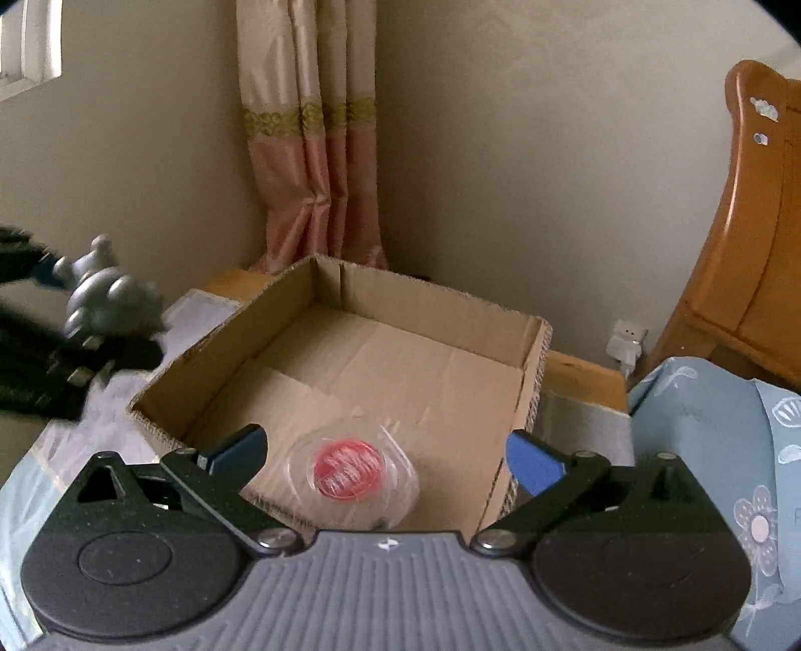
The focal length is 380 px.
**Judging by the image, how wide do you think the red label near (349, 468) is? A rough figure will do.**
4 cm.

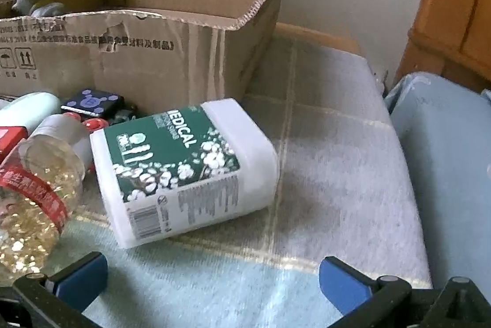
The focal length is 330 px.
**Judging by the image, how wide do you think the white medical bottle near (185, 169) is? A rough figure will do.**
8 cm.

